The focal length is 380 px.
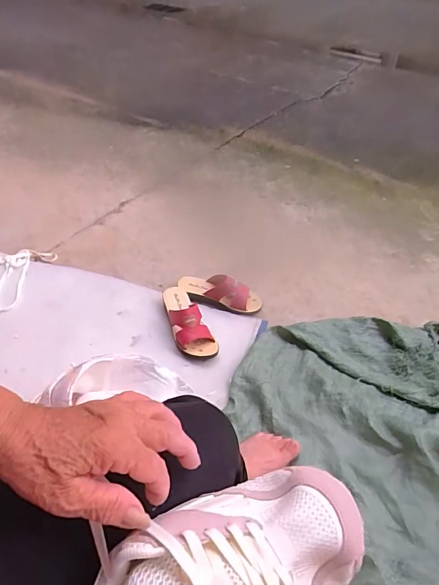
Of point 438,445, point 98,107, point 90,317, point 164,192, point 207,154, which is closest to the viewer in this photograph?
point 438,445

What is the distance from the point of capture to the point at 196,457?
0.30 metres

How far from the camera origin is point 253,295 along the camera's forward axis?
1.04m

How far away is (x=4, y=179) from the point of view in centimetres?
140.5

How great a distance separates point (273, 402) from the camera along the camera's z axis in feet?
2.62

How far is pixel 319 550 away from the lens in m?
0.27

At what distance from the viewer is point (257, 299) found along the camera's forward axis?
103.8 centimetres

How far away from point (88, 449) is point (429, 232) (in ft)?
4.71

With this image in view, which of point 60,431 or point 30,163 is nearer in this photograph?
point 60,431

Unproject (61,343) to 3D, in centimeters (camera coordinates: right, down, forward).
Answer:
(-37.2, 11.9, 90.2)

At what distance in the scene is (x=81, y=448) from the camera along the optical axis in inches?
9.39

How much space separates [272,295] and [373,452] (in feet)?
1.52

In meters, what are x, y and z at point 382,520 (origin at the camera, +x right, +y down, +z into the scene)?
(0.285, 0.399, 0.671)

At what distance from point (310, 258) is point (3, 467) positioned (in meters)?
1.08

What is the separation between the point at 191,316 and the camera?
2.938 ft

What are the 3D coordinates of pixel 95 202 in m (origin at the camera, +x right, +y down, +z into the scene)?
(-0.437, -0.319, 1.357)

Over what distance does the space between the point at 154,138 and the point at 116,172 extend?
1.265 feet

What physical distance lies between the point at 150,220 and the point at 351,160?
3.307 feet

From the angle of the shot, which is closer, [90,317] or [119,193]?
[90,317]

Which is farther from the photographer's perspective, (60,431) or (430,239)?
(430,239)

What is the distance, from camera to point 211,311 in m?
1.00

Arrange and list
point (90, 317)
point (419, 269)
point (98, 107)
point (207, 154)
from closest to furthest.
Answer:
point (90, 317) < point (419, 269) < point (207, 154) < point (98, 107)

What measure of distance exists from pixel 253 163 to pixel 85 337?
1118 millimetres
